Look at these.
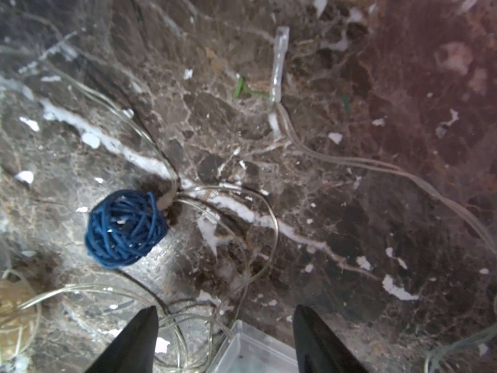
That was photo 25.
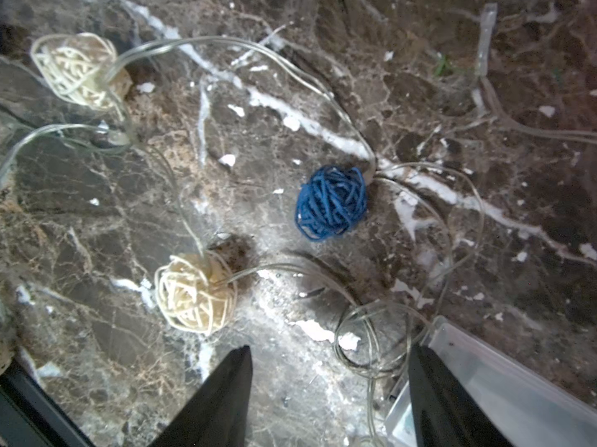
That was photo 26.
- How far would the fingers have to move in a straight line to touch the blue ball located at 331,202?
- about 0.053 m
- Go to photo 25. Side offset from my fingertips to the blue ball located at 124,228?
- left: 0.038 m
